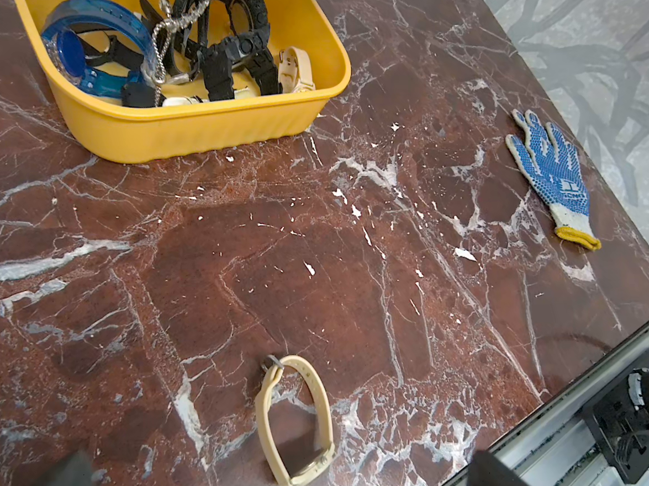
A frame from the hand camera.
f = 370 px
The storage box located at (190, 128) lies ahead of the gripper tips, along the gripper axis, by 21.3 centimeters.
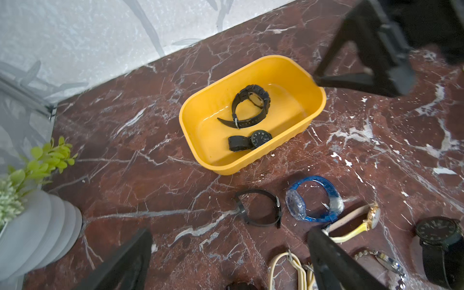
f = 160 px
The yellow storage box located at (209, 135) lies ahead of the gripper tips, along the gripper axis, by 25.2 centimeters.
